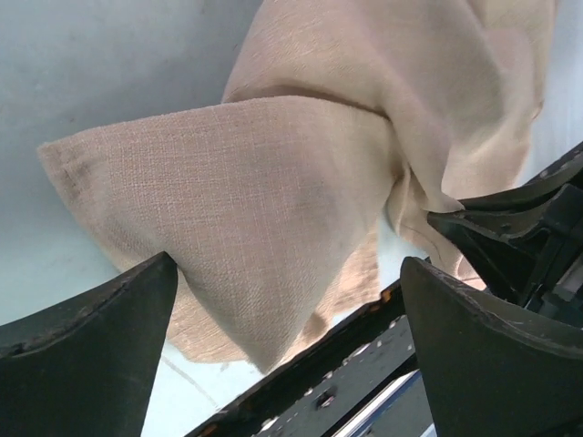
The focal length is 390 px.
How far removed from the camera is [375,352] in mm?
276

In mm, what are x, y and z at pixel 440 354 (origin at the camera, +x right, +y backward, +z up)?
(42, -110, -38)

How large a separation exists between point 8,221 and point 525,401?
0.16 m

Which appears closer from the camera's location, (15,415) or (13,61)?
(15,415)

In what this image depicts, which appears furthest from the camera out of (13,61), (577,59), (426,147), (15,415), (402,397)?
(577,59)

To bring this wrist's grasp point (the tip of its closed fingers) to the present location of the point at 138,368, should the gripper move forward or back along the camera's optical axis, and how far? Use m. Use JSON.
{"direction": "back", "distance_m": 0.037}

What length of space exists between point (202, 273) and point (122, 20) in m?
0.10

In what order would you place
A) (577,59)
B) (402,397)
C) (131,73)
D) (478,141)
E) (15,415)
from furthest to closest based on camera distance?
(577,59) → (402,397) → (478,141) → (131,73) → (15,415)

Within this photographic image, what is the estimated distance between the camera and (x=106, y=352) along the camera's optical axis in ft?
0.31

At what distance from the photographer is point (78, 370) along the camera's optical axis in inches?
3.21

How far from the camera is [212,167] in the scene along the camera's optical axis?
0.14 metres

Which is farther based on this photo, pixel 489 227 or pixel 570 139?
pixel 570 139

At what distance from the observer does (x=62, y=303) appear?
9.6cm

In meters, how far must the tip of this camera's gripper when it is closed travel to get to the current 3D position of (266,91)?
0.07

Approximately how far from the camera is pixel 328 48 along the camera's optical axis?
168 mm

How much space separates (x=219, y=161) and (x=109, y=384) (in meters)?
0.08

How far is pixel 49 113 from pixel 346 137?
11.7cm

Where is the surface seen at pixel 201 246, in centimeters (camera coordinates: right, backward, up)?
(-3.2, -13.7, -1.0)

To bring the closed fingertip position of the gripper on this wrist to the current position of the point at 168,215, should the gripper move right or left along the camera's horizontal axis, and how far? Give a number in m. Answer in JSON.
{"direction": "left", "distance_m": 0.040}

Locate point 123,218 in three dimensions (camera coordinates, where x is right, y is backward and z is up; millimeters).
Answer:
(-58, -134, 0)

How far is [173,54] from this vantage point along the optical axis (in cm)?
16.3

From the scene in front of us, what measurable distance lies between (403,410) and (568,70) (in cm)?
37.4

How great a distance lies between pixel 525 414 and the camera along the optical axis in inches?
2.78

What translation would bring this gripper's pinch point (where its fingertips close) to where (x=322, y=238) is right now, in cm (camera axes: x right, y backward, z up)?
(1.4, -0.9, 1.0)

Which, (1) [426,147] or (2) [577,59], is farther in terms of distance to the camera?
(2) [577,59]

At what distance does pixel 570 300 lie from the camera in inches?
6.45

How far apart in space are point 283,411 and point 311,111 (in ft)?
0.57
